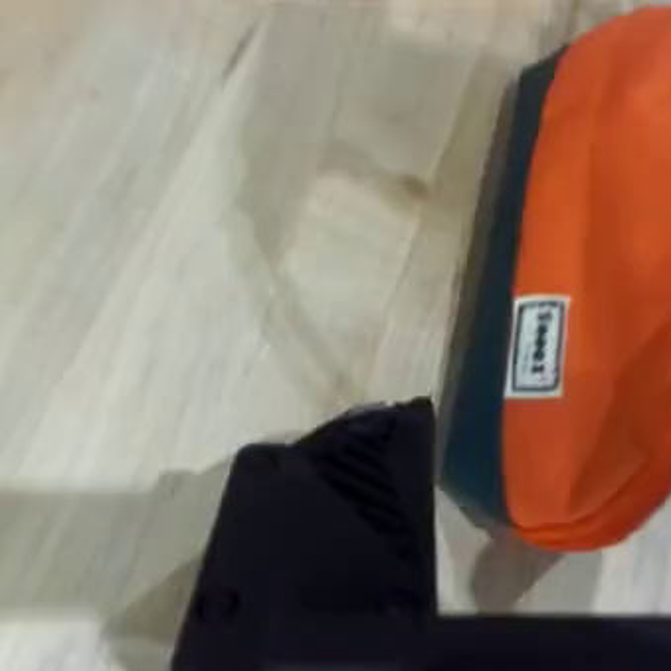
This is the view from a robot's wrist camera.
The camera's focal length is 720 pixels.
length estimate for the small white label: 3 cm
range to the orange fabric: 23 cm
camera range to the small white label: 24 cm
